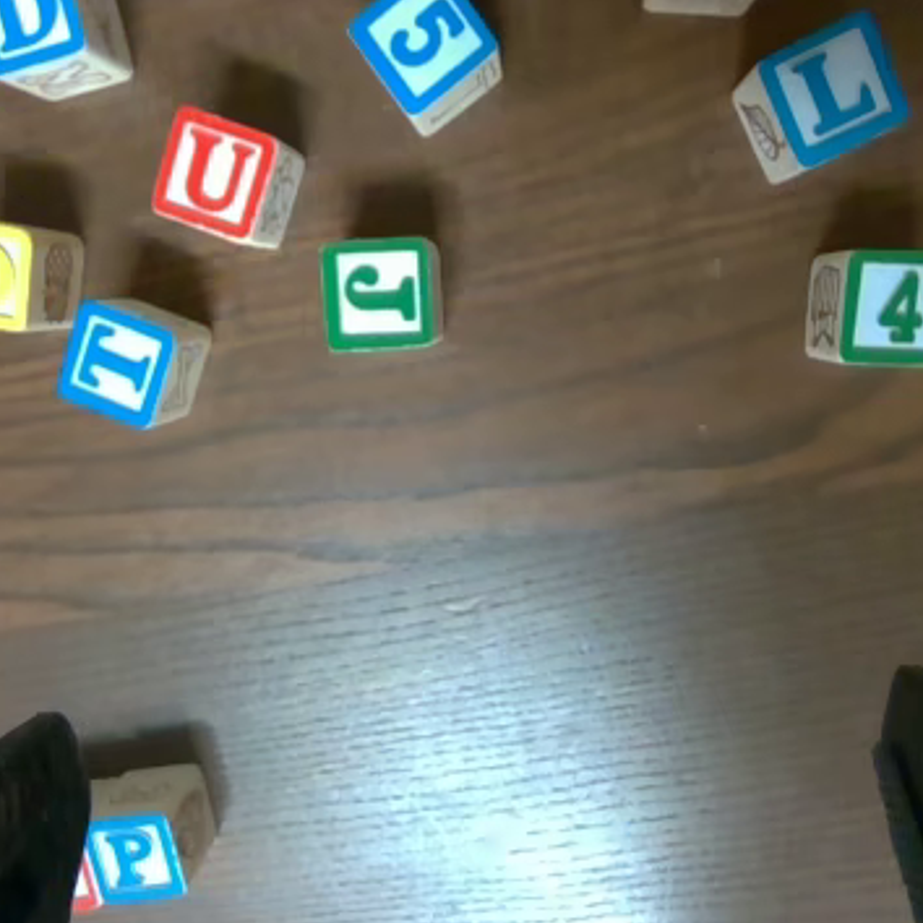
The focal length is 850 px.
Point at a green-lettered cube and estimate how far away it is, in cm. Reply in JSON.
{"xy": [885, 303], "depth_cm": 22.3}
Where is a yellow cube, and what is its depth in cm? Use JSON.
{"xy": [3, 264], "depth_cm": 24.3}
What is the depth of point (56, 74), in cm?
24.2
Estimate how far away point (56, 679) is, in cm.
29.9
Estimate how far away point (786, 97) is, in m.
0.22
